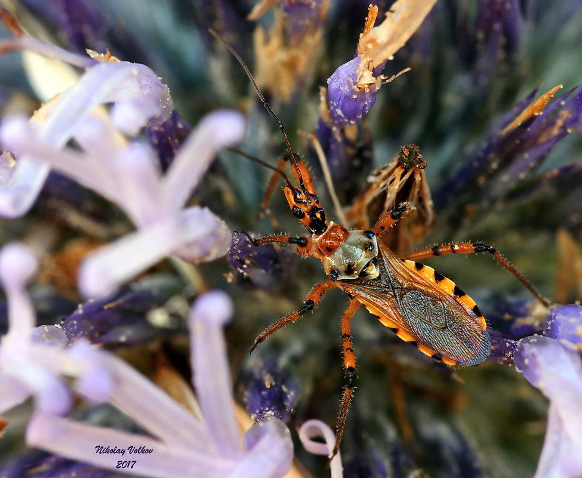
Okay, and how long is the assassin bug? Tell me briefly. Approximately 2.5cm.
